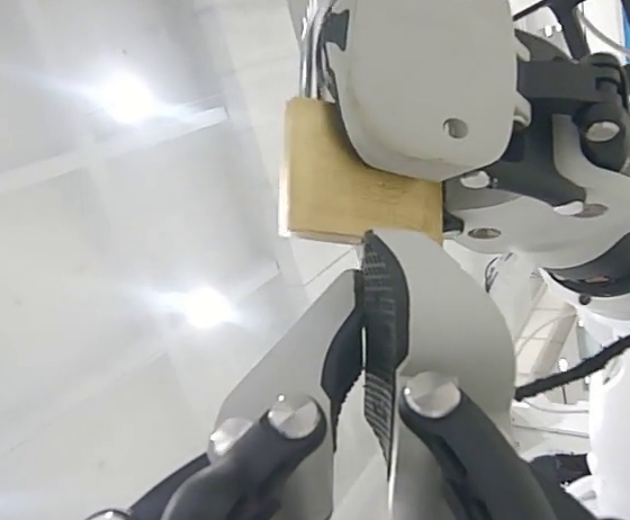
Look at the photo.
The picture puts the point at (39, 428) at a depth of 2.88 m.
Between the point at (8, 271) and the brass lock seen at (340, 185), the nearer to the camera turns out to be the brass lock seen at (340, 185).
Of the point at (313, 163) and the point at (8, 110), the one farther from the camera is the point at (8, 110).
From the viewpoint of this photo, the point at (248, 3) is 3.83 m away.
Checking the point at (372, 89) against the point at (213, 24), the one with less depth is the point at (372, 89).
